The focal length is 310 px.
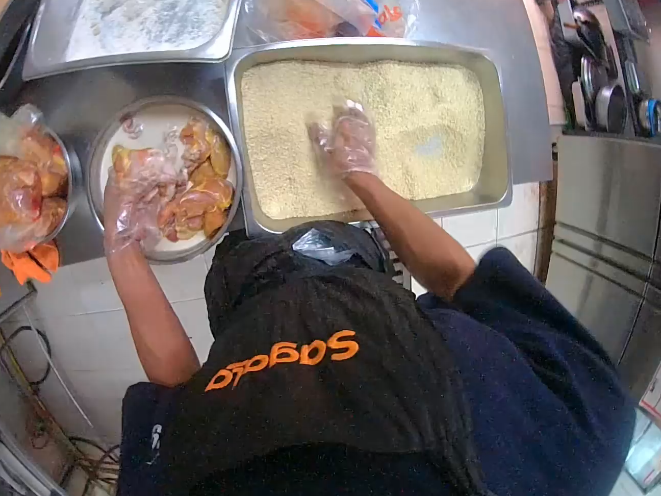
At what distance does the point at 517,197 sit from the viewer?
5.265 feet

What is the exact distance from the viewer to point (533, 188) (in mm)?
1619

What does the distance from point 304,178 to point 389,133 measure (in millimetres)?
192

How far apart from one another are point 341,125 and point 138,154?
33.3 centimetres

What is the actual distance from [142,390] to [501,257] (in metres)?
0.421

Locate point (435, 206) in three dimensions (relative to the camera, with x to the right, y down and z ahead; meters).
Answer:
(0.219, -0.085, 0.621)

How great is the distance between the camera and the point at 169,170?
412mm

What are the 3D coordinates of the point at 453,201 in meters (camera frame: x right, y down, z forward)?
(0.264, -0.097, 0.631)

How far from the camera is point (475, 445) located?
0.796 feet

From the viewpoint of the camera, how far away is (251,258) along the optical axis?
426 mm

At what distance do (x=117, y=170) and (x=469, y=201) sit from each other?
2.186ft

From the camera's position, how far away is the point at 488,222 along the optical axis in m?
1.643

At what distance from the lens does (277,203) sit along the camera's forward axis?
55.1cm

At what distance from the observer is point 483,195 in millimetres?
635

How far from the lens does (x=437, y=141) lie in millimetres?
600

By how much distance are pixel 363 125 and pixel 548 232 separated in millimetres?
1682

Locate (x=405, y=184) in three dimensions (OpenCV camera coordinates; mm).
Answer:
(150, -126, 606)
